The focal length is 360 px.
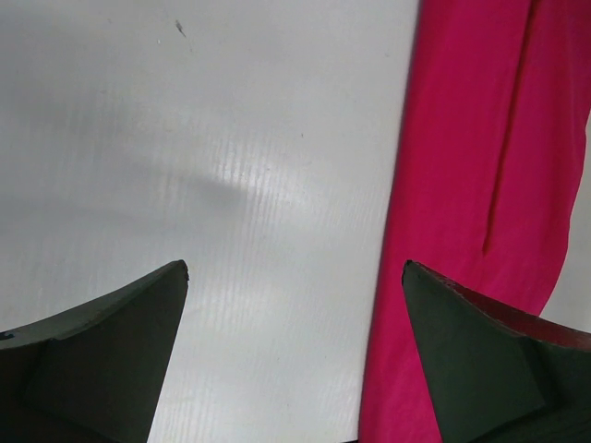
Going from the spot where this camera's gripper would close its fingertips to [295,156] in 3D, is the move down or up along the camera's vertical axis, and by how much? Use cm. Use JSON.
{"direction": "up", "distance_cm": 6.0}

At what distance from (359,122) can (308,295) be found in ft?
0.41

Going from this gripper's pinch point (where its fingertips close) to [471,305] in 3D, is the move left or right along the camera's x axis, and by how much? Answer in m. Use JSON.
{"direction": "right", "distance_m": 0.048}

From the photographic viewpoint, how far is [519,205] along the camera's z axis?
32.2 centimetres

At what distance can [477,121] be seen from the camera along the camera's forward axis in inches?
10.93

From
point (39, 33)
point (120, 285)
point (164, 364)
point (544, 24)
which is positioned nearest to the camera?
point (164, 364)

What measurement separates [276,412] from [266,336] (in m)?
0.07

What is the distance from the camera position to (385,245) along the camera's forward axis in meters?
0.28

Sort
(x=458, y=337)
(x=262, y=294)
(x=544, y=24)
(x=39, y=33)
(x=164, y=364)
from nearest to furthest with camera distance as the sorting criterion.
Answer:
1. (x=458, y=337)
2. (x=164, y=364)
3. (x=39, y=33)
4. (x=262, y=294)
5. (x=544, y=24)

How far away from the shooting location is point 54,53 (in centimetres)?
16.4

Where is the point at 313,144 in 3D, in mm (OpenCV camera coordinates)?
(12, -51, 230)

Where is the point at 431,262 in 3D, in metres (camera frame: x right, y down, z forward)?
(0.111, 0.031, 0.292)

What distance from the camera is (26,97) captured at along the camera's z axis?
16.3cm

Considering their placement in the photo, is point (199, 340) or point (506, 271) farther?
point (506, 271)

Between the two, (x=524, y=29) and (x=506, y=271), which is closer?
(x=524, y=29)

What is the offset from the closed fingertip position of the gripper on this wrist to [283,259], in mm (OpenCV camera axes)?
(-6, 6, 91)

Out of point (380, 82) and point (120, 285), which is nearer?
point (120, 285)

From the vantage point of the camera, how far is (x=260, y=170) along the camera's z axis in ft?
0.72

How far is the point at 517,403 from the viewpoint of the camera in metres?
0.07

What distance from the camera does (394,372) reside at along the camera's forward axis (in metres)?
0.31

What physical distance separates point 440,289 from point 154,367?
0.307ft

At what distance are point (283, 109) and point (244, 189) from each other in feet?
0.17

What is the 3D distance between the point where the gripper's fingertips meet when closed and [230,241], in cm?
8.1

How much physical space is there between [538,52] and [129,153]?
12.56 inches

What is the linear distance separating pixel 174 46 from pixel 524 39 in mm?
273

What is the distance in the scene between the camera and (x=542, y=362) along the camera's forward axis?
64 millimetres

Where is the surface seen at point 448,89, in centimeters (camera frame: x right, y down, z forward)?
(11.2, -9.9, 26.1)
